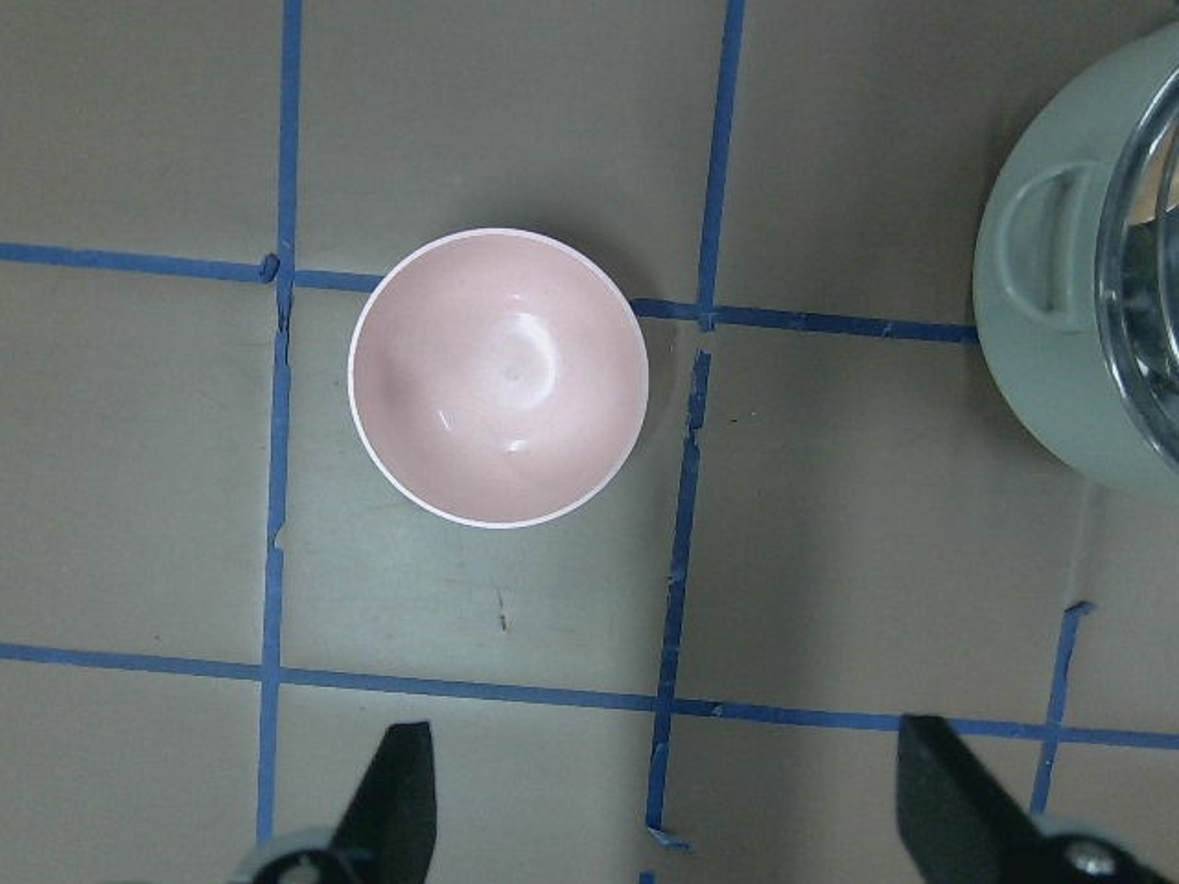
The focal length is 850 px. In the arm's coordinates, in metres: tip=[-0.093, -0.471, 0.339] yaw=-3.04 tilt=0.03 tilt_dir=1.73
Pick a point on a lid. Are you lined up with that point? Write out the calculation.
Lid: at (1139, 216)
Going straight down, the gripper lands at: (614, 463)
Error right in the picture ≈ 0.234 m
Error up in the picture ≈ 0.125 m
Picture right, in the arm's axes = (cos(yaw), sin(yaw)) = (cos(-3.04), sin(-3.04)) = (-0.995, -0.101)
Picture up, in the arm's axes = (-sin(yaw), cos(yaw)) = (0.101, -0.995)
Move = error right · picture right + error up · picture up = 0.234 · (-0.995, -0.101) + 0.125 · (0.101, -0.995) = (-0.220, -0.148) m
Target = tip + move = (-0.093, -0.471) + (-0.220, -0.148) = (-0.313, -0.619) m
Length of the move = √((-0.220)² + (-0.148)²) = 0.265 m
Lined up (within 0.02 m)? 0.265 ≥ 0.02, so no
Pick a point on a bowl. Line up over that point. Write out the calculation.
Bowl: at (498, 358)
Going straight down, the gripper lands at: (614, 463)
Error right in the picture ≈ -0.066 m
Error up in the picture ≈ 0.062 m
Picture right, in the arm's axes = (cos(yaw), sin(yaw)) = (cos(-3.04), sin(-3.04)) = (-0.995, -0.101)
Picture up, in the arm's axes = (-sin(yaw), cos(yaw)) = (0.101, -0.995)
Move = error right · picture right + error up · picture up = -0.066 · (-0.995, -0.101) + 0.062 · (0.101, -0.995) = (0.072, -0.055) m
Target = tip + move = (-0.093, -0.471) + (0.072, -0.055) = (-0.021, -0.526) m
Length of the move = √(0.072² + (-0.055)²) = 0.091 m
Lined up before moving (within 0.02 m)? 0.091 ≥ 0.02, so no
